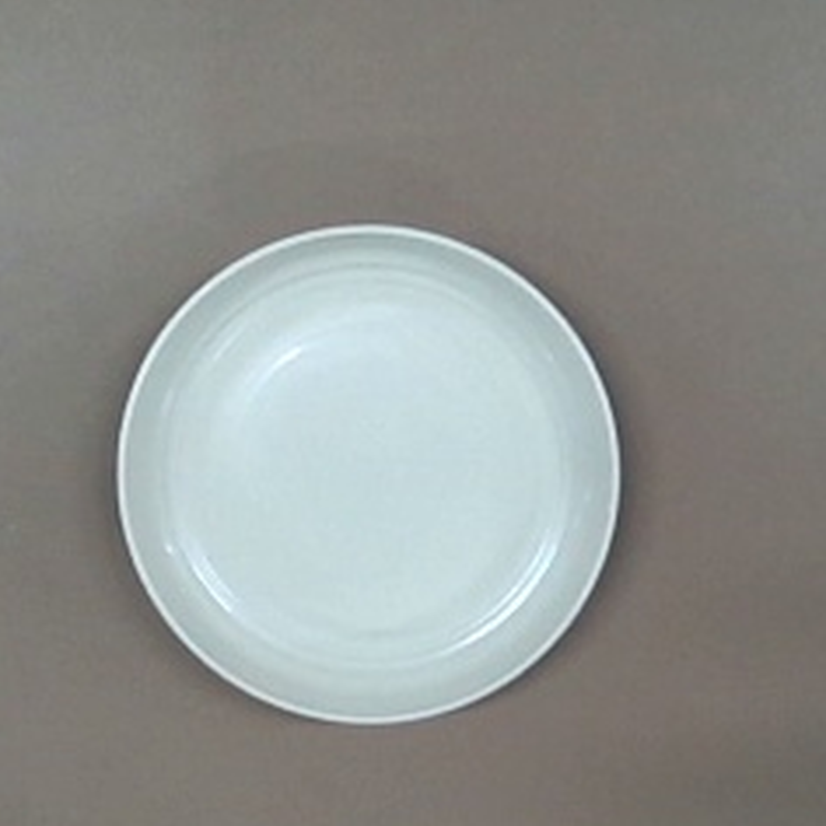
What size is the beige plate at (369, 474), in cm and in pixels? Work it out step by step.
True span ≈ 20.1 cm
Opposite edges: (117, 474), (621, 474)
Span in the image = 621 − 117 = 504 px
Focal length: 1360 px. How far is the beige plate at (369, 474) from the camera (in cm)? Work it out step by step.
Depth = focal length × true span / span in the image = 1360 × 20.1 / 504 = 54.2 cm
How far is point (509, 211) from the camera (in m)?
0.55
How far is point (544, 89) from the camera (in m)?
0.54
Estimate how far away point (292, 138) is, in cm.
54.1
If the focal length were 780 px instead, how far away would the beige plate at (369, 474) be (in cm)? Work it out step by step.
Depth = focal length × true span / span in the image = 780 × 20.1 / 504 = 31.1 cm
